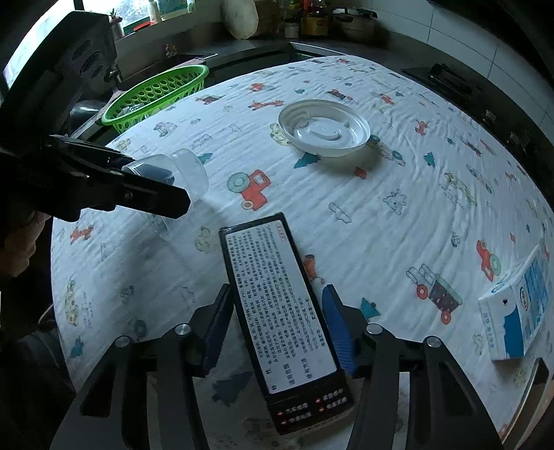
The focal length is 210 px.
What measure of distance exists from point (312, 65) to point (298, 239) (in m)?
0.419

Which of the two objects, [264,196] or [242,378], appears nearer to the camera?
[242,378]

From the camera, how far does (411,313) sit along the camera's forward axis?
0.117 metres

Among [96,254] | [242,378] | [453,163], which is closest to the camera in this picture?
[242,378]

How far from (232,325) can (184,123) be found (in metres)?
0.259

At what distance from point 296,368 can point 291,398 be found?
0.054ft

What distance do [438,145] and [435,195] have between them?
0.110 metres

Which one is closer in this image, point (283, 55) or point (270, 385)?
point (270, 385)

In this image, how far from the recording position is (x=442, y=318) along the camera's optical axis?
11.2 centimetres

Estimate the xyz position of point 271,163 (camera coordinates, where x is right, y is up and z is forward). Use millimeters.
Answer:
(-4, 66, 188)

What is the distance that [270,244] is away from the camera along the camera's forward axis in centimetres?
12.7

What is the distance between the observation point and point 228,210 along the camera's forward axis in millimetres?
165

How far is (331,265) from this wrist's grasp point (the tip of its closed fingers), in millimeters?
41

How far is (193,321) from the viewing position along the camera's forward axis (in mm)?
83

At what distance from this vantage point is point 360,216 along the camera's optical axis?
6.15 inches

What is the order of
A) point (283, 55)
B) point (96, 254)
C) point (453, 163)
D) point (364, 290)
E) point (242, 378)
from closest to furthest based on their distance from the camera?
1. point (242, 378)
2. point (364, 290)
3. point (96, 254)
4. point (453, 163)
5. point (283, 55)

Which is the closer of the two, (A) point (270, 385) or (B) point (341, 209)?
(A) point (270, 385)

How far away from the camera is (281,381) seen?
0.087 meters

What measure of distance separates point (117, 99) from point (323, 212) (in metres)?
0.583

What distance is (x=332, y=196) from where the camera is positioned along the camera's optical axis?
167mm

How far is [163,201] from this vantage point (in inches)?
4.22

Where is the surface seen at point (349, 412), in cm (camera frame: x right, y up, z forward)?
(4.5, -10.7, 9.0)

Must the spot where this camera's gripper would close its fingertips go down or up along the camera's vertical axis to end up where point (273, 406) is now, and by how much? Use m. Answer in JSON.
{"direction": "down", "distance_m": 0.046}

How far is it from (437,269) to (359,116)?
17.5 centimetres

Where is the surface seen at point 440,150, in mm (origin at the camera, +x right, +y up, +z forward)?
(213, 111, 199)

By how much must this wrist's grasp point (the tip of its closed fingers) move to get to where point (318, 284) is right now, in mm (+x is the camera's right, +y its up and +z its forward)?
(26, 5, 5)

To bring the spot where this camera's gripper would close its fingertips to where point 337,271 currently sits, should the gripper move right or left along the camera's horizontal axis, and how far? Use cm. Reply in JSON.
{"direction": "right", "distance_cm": 3.9}
